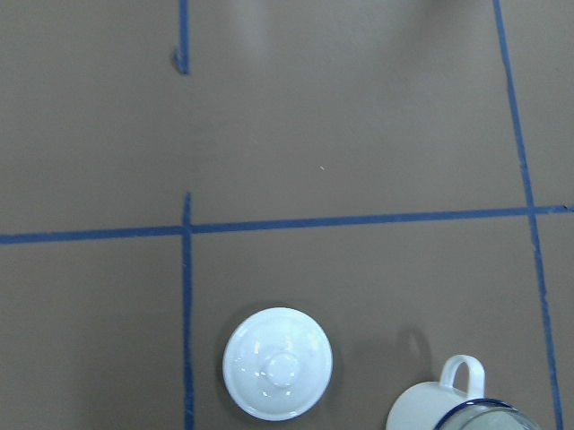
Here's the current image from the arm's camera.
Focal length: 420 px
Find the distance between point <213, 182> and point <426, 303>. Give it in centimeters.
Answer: 26.6 cm.
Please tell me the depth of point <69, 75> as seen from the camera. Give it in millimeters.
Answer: 441 mm.
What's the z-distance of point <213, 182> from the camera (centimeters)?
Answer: 44.3 cm.
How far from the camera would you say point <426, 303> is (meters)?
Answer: 0.456 m.
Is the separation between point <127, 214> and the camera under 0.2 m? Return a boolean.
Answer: False
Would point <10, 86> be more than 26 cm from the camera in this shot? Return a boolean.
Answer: True
